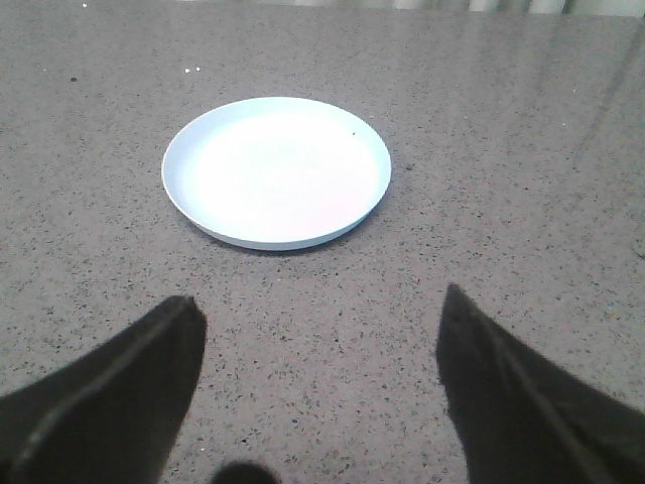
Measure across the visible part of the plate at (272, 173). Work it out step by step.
True size ≈ 18.1 cm
Edges: (162, 173), (390, 173)
Apparent size = 390 - 162 = 228 px
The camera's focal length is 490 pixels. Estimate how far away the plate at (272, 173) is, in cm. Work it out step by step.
Distance from the camera = focal length × true size / apparent size = 490 × 18.1 / 228 = 38.9 cm
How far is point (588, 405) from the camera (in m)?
0.07
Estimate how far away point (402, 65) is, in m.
0.57
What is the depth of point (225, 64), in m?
0.56
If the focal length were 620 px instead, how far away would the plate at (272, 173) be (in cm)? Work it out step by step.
Distance from the camera = focal length × true size / apparent size = 620 × 18.1 / 228 = 49.2 cm
